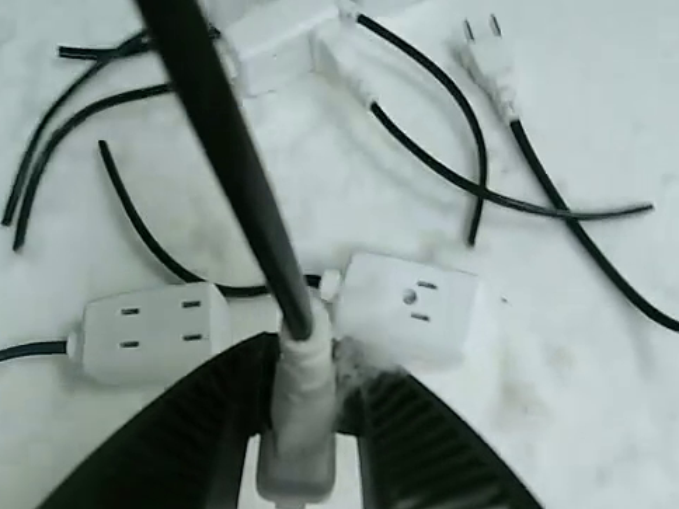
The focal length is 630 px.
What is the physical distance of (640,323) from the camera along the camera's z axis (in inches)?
9.20

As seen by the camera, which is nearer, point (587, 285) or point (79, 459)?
point (79, 459)

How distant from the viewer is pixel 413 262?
0.225 m

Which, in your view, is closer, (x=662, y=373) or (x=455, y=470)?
(x=455, y=470)

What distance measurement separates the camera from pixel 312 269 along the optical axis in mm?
244

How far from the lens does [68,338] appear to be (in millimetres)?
222

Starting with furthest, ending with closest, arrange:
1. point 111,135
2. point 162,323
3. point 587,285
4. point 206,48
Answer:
point 111,135, point 587,285, point 162,323, point 206,48

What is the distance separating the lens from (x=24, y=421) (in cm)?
22.1

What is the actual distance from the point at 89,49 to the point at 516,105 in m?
0.191

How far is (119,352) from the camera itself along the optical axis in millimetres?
211

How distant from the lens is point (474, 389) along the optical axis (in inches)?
8.81

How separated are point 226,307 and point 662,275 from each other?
6.49 inches

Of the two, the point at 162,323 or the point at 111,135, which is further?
the point at 111,135

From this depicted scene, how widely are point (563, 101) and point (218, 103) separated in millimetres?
242

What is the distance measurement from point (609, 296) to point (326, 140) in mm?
128

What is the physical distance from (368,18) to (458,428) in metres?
0.220

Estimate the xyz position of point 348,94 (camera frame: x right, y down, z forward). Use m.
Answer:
(0.004, -0.070, 0.280)

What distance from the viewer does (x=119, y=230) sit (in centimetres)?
25.3

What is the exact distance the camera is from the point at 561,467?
21.2 centimetres

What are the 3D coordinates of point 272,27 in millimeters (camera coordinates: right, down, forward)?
(-27, -92, 258)

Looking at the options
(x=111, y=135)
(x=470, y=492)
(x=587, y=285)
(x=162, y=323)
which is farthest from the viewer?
(x=111, y=135)

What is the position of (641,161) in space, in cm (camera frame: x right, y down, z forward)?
(12.4, -3.8, 26.3)

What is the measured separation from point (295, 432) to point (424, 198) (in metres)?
0.156
